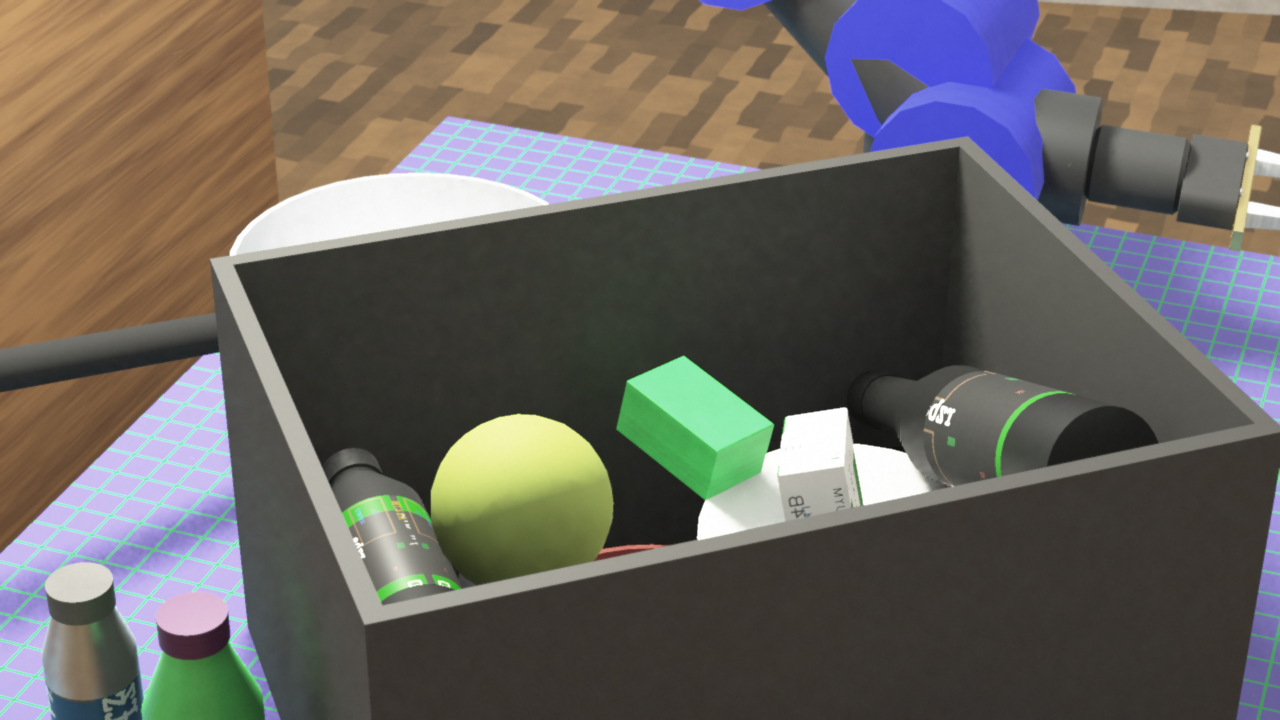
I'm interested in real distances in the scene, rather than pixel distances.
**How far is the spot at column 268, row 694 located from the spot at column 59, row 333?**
They're about 0.498m apart.

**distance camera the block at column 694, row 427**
The block at column 694, row 427 sits about 1.146m away.

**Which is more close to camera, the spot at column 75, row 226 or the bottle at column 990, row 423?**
I'd say the bottle at column 990, row 423.

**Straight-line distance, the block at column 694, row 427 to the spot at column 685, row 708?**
About 0.209m.

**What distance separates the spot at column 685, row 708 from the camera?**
I'd say 0.968m.

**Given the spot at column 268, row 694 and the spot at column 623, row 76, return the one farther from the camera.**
That's the spot at column 623, row 76.

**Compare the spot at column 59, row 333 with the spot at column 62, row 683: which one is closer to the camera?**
The spot at column 62, row 683 is closest.

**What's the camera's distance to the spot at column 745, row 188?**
Roughly 1.205m from the viewpoint.

